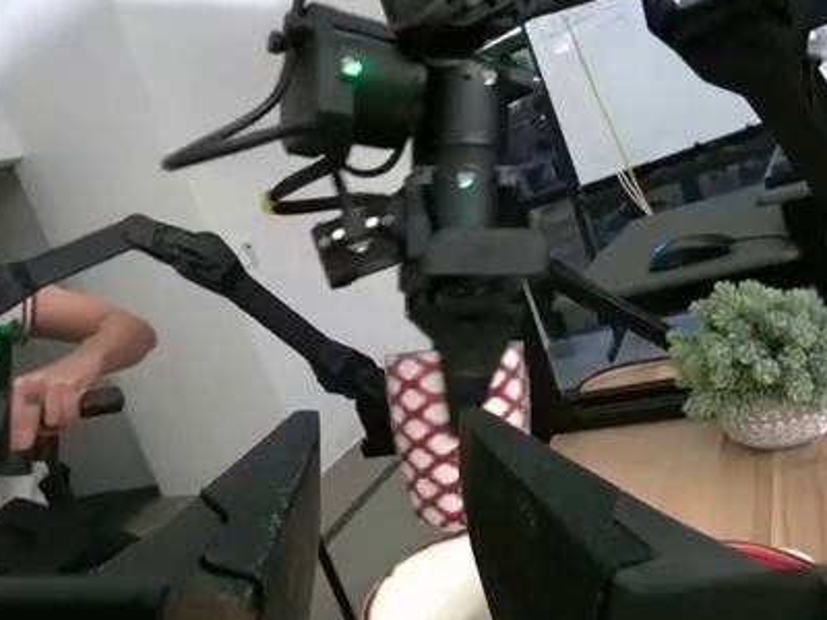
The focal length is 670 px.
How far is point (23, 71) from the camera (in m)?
3.400
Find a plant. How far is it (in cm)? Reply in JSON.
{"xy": [776, 350], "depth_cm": 54.5}
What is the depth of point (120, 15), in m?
3.057
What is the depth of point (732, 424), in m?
0.587
